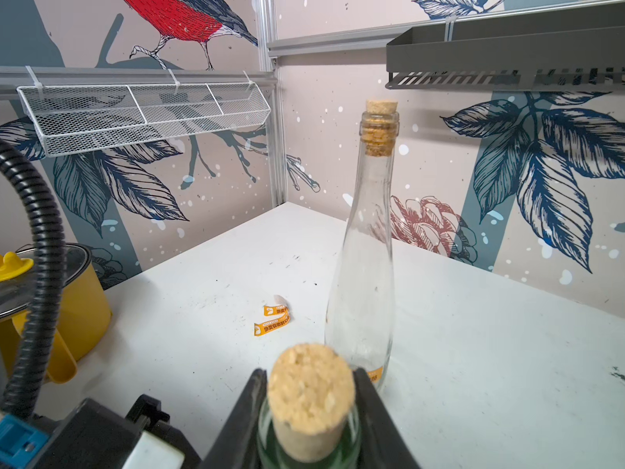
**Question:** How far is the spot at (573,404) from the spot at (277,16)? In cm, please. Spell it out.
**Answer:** ninety-two centimetres

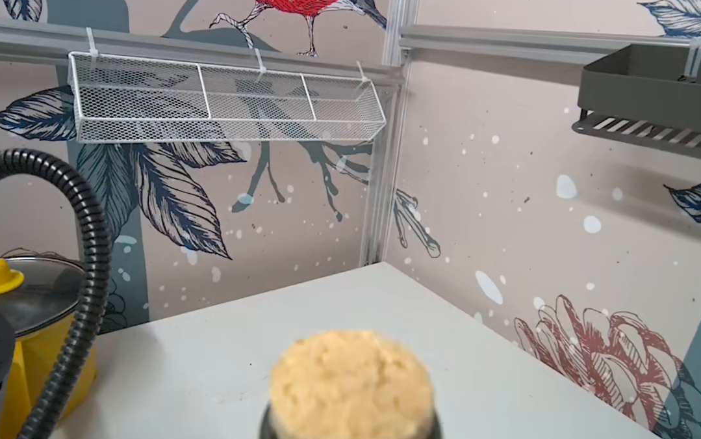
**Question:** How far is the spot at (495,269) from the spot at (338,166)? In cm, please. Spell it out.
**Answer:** thirty-four centimetres

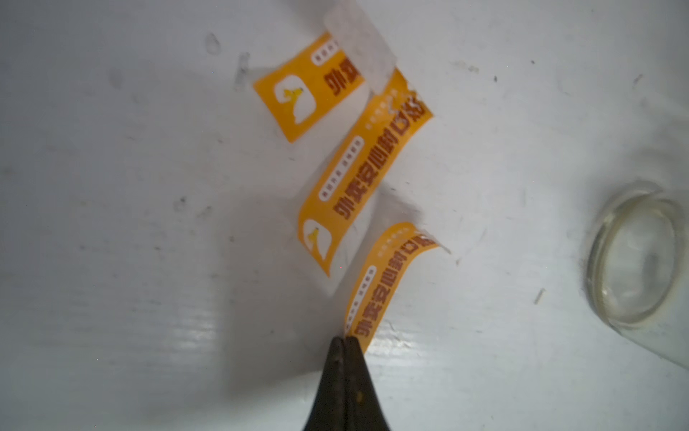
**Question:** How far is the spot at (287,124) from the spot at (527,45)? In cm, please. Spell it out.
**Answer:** ten centimetres

